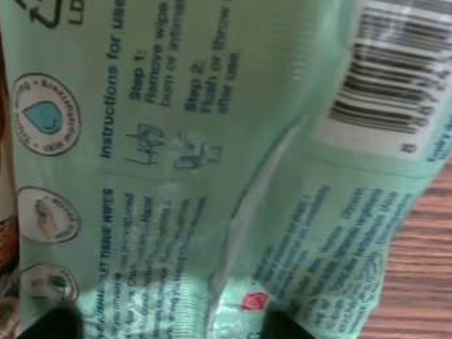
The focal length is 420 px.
Input: Give me the side offset to the pale green wipes packet, measured from the fingertips. [metres] Count left as positive.
Output: -0.014
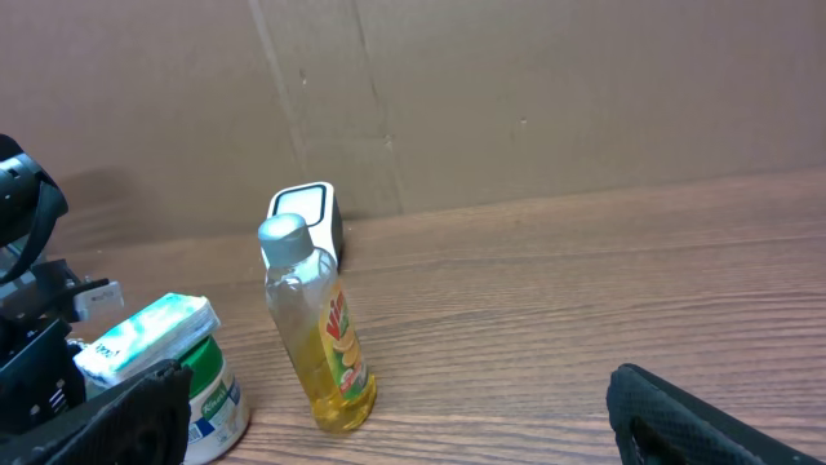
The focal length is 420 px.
Input: Give me the side offset to the yellow bottle, measured from the fingertips. [metres] Use signs: + is left.
Output: +0.068
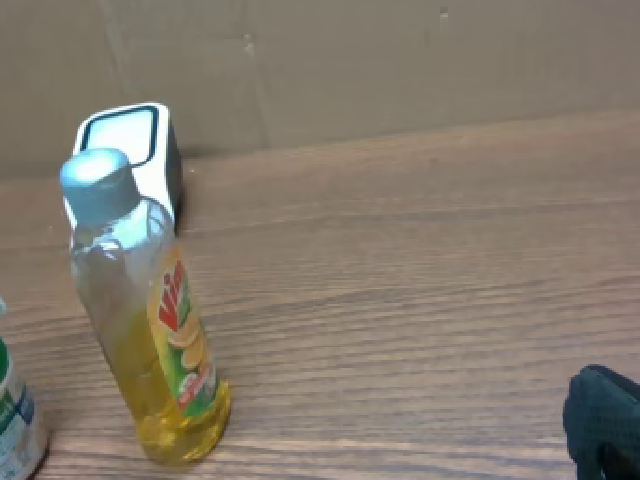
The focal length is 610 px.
Input: Give me the side offset to the bottle at (x=127, y=266), measured from the fingertips. [metres] Count left as positive.
Output: +0.066
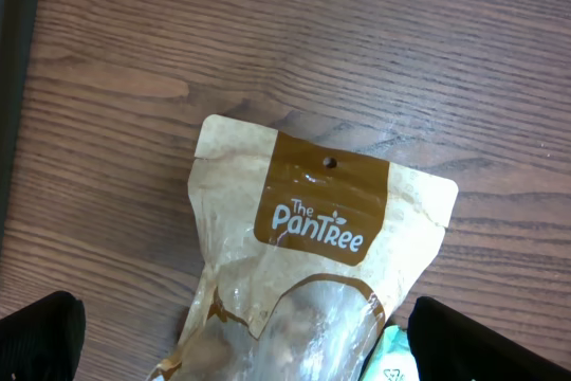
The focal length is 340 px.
Input: Give me the side offset to the brown PanTree pouch, measured from the fingertips. [metres] Count left as positive.
Output: -0.043
